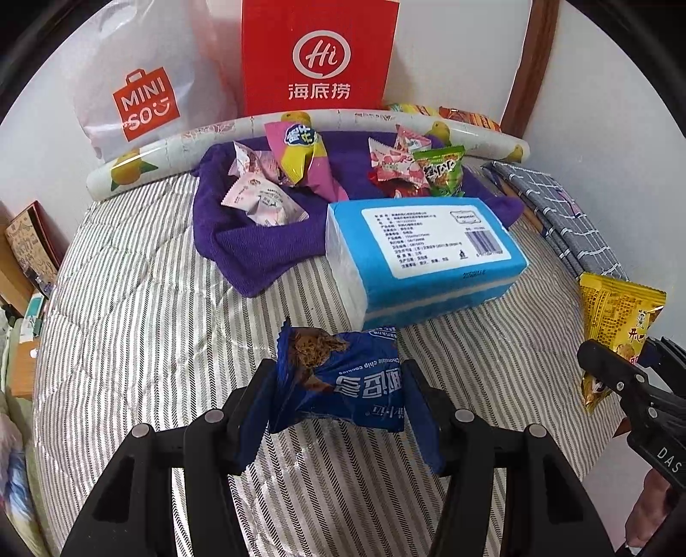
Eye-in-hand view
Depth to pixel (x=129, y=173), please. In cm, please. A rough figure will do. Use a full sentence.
Pixel (x=129, y=173) lies at roughly 25 cm from the camera.
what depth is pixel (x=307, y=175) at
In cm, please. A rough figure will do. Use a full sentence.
Seen from the camera, pixel (x=307, y=175) lies at a depth of 24 cm.
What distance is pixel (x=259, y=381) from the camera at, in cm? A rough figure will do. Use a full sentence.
Pixel (x=259, y=381) lies at roughly 10 cm from the camera.
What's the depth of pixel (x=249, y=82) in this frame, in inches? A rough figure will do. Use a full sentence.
Pixel (x=249, y=82) lies at roughly 10 in from the camera.
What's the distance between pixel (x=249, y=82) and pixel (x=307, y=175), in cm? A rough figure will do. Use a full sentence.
The 3D distance between pixel (x=249, y=82) and pixel (x=307, y=175) comes to 21 cm.
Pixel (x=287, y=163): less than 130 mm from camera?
Nope
